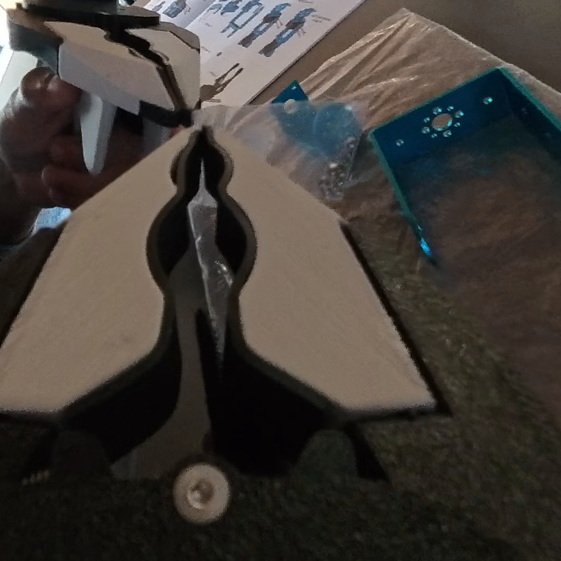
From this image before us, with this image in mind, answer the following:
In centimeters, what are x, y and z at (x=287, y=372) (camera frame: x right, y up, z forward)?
(0.0, -1.2, 7.3)

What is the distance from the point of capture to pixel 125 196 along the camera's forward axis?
3.86 inches

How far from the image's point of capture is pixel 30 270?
8.1 cm

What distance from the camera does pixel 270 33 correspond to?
364 millimetres

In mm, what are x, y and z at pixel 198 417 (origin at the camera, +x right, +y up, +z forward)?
(-36, -54, 213)

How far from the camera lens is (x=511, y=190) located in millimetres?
194

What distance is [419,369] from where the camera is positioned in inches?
3.00

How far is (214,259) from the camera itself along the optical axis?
0.257 metres

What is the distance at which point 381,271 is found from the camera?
3.52 inches

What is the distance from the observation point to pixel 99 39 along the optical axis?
6.97 inches

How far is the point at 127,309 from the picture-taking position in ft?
0.253
